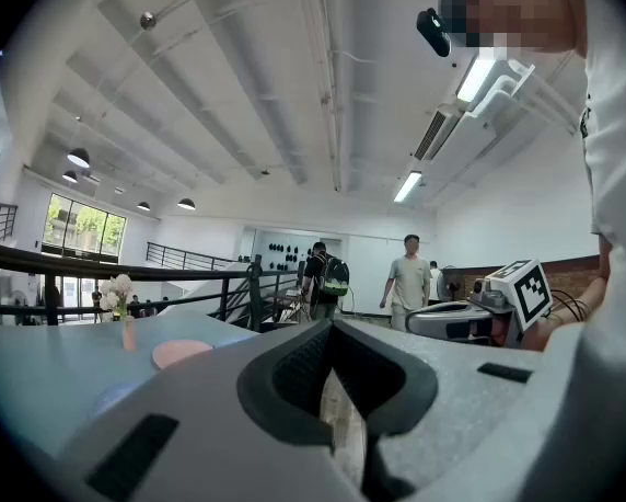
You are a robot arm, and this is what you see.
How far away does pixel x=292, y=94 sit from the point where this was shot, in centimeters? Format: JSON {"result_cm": 195.6}
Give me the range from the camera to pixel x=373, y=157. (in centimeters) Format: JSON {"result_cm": 295.7}
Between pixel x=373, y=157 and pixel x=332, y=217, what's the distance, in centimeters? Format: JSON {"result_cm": 206.4}
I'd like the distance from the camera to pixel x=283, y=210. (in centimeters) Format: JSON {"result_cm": 492.0}
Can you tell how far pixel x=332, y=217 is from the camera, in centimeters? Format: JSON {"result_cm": 464.0}
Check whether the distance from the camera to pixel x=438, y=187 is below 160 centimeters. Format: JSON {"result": false}
